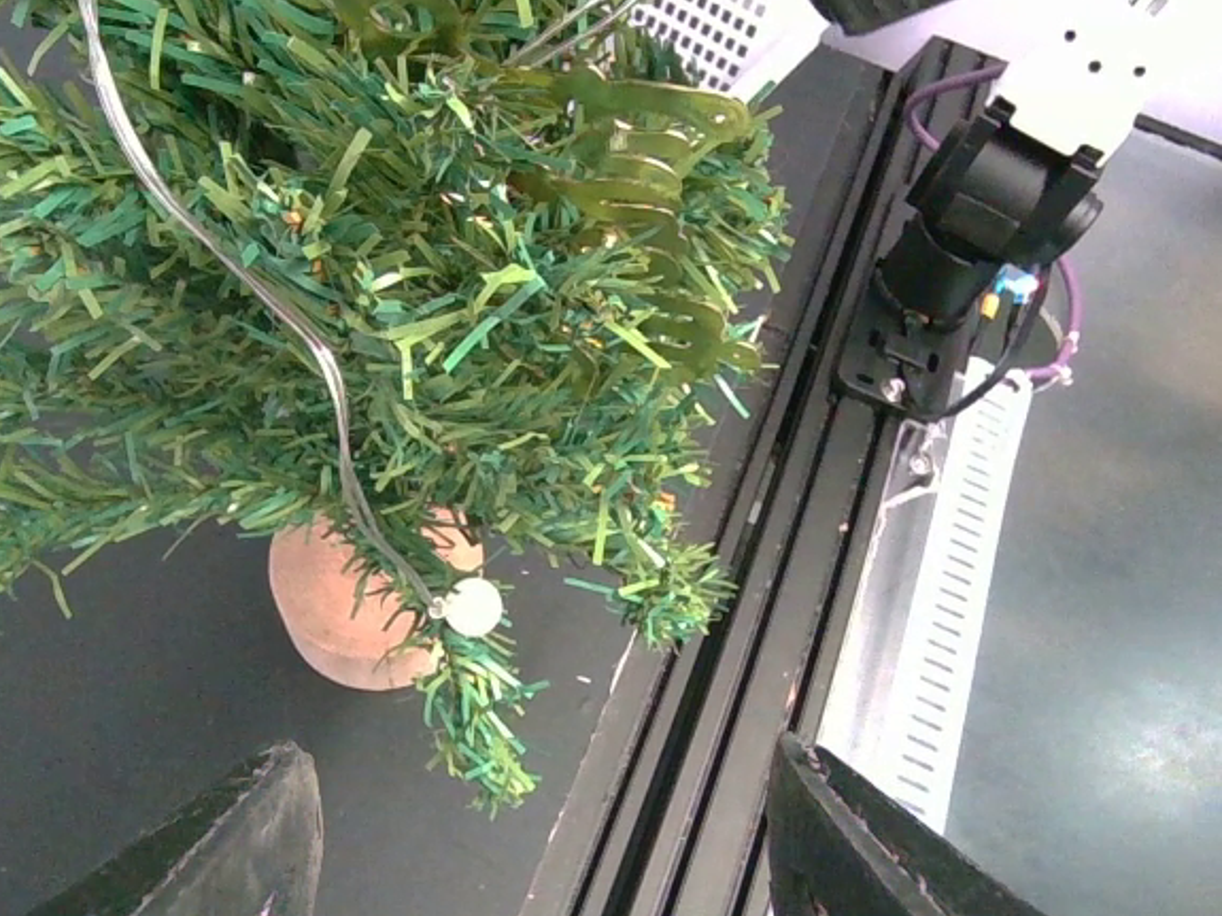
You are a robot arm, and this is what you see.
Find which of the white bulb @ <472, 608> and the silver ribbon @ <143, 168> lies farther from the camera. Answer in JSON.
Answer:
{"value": "white bulb"}
